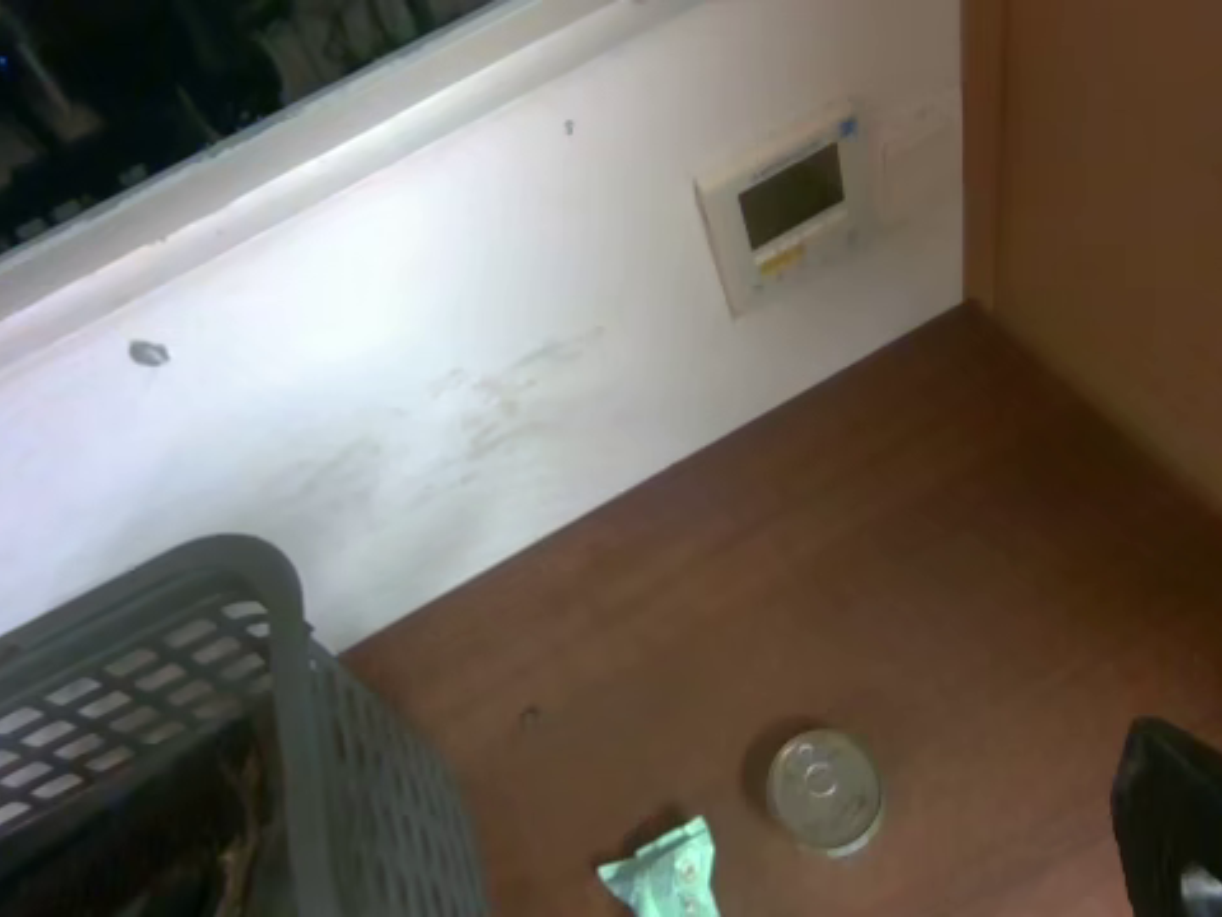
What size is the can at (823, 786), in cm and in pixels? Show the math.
Real size ≈ 7.6 cm
Opposite edges: (783, 746), (871, 835)
Size in pixels = √((871 − 783)² + (835 − 746)²) = 125 px
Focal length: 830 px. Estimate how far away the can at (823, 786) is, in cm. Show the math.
Distance = focal length × real size ÷ size in pixels = 830 × 7.6 ÷ 125 = 50.5 cm
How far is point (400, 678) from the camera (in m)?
0.691
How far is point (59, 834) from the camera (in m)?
0.067
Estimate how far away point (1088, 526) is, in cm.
62.8
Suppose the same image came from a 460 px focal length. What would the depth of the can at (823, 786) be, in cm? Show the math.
Distance = focal length × real size ÷ size in pixels = 460 × 7.6 ÷ 125 = 28.0 cm
